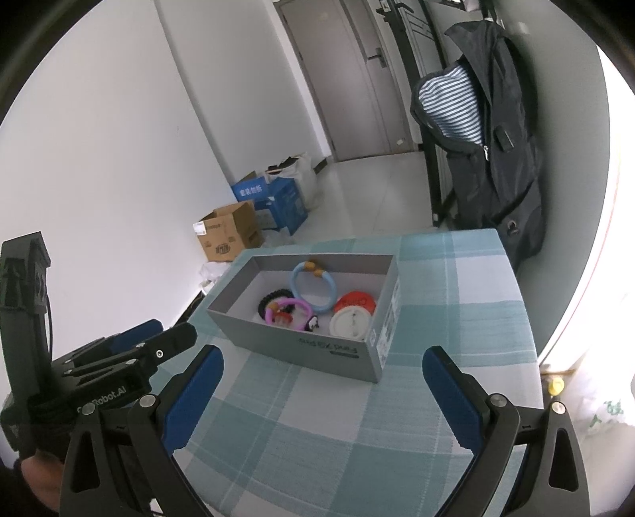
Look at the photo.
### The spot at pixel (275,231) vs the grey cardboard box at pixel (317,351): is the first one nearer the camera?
No

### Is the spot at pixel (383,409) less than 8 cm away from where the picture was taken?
No

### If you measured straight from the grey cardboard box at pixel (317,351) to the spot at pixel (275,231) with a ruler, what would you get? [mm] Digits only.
1134

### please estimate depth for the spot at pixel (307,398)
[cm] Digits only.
18.8

